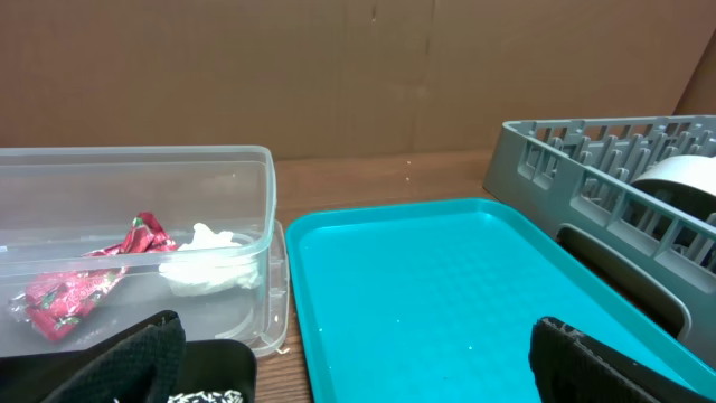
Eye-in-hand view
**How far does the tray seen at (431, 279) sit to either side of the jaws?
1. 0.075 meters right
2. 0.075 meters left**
1.

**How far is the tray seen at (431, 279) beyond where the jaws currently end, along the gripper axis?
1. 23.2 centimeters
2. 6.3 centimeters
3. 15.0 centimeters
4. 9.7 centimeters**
1.

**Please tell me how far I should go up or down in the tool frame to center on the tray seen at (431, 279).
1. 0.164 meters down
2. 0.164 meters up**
1.

